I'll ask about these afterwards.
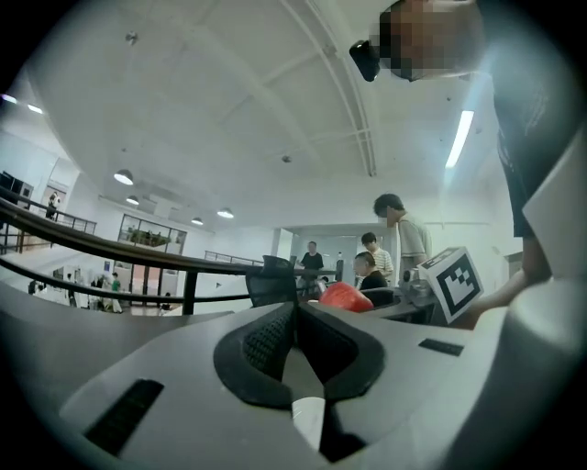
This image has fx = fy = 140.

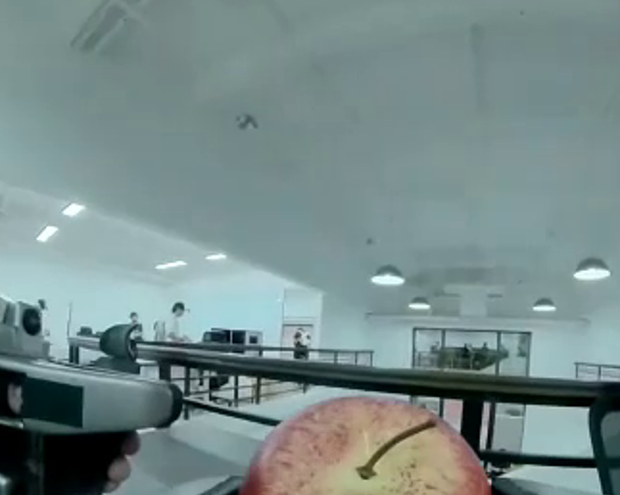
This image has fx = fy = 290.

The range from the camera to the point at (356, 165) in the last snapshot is 3.90 m.
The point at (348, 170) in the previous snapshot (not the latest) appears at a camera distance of 3.28 m.
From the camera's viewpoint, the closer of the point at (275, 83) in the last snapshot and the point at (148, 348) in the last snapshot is the point at (148, 348) in the last snapshot.
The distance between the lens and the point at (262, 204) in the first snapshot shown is 4.59 m.
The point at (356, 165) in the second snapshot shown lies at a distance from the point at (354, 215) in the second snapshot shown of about 1.18 m.
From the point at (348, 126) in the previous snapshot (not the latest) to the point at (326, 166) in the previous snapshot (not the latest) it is 1.28 m.
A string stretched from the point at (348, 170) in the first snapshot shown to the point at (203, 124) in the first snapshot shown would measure 3.60 m.
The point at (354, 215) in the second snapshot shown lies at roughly 4.94 m from the camera.
